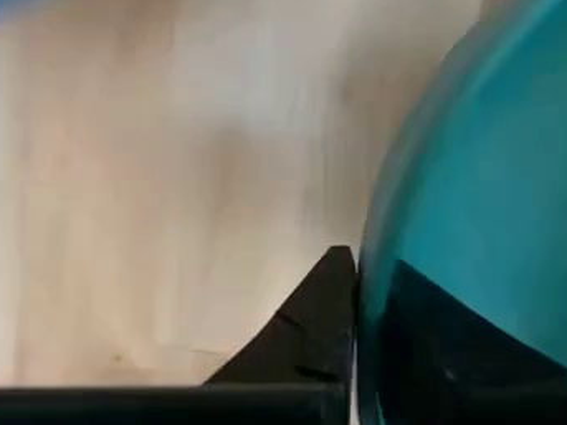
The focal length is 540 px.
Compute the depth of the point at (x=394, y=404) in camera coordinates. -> Somewhere near 8.4 centimeters.
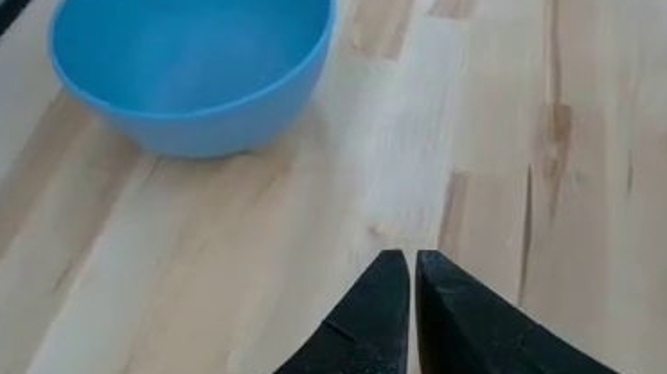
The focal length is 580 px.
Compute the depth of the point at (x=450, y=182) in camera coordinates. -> Somewhere near 32.6 centimeters.
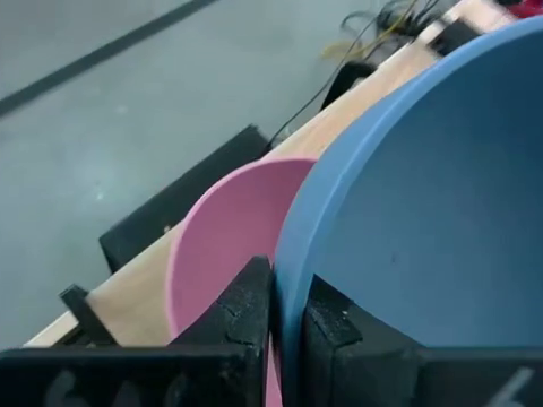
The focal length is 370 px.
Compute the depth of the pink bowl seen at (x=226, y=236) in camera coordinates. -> Somewhere near 21.3 centimeters.
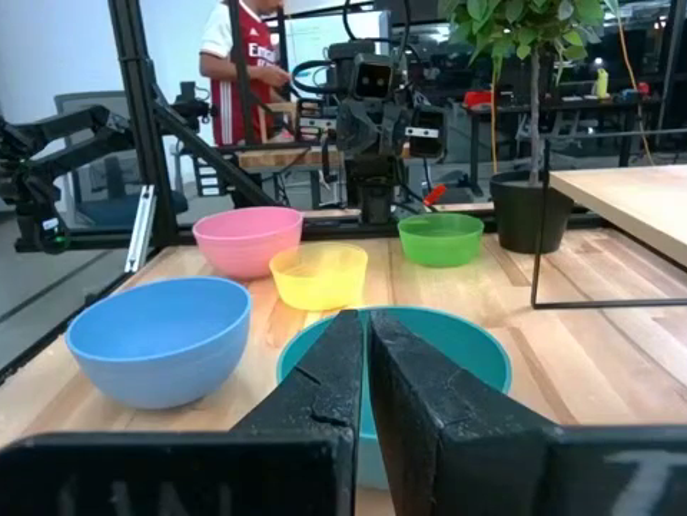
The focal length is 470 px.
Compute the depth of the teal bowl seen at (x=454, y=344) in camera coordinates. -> Somewhere near 34.7 centimeters.
